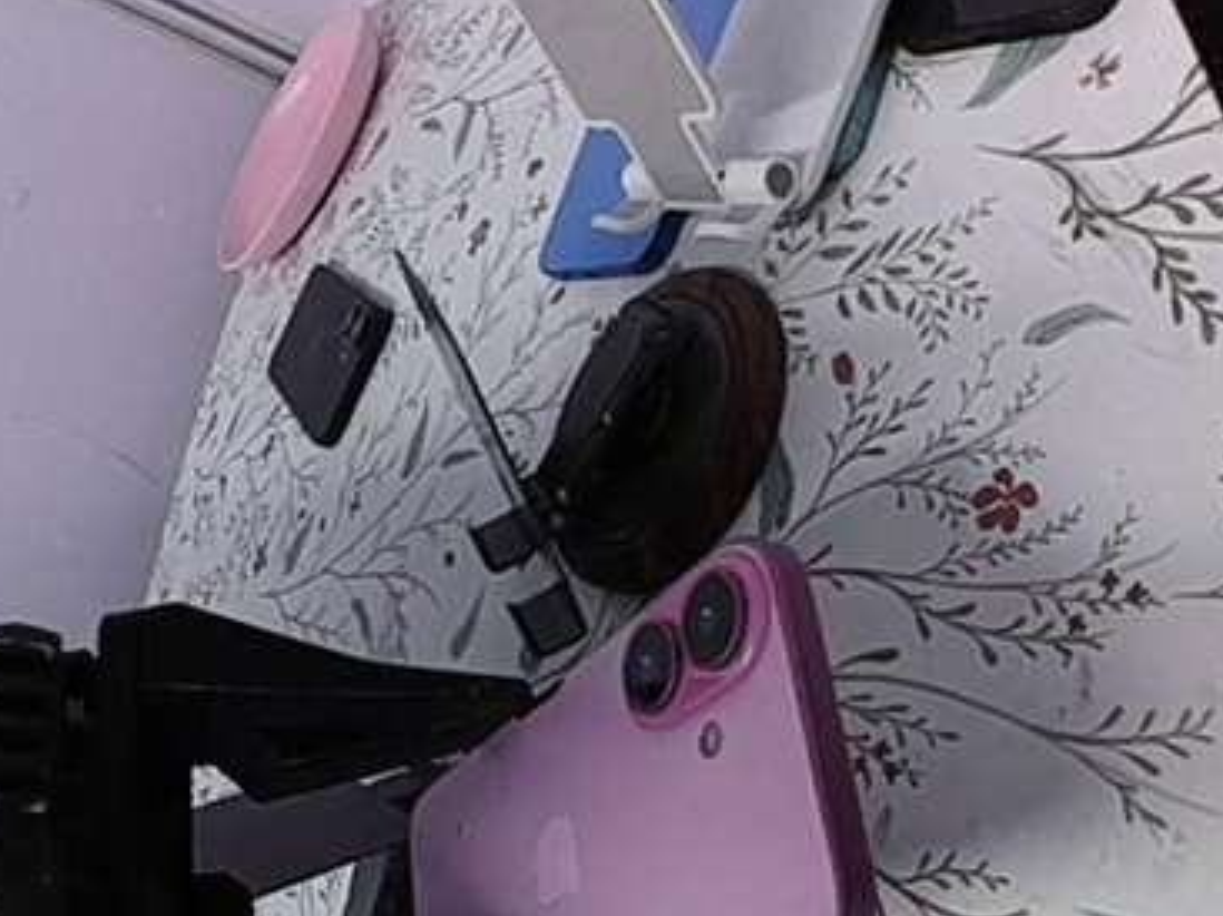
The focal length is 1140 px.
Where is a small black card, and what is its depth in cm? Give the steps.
Pixel: (329, 349)
Opposite edges: (295, 420), (360, 281)
Size in pixels = √((360 - 295)² + (420 - 281)²) = 153 px
Real size ≈ 7.6 cm
Distance from the camera = focal length × real size / size in pixels = 1140 × 7.6 / 153 = 56.6 cm
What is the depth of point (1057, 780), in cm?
19.1
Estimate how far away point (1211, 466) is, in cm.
18.3
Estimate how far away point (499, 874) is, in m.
0.224
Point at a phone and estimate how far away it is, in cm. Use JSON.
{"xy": [646, 840], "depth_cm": 18.4}
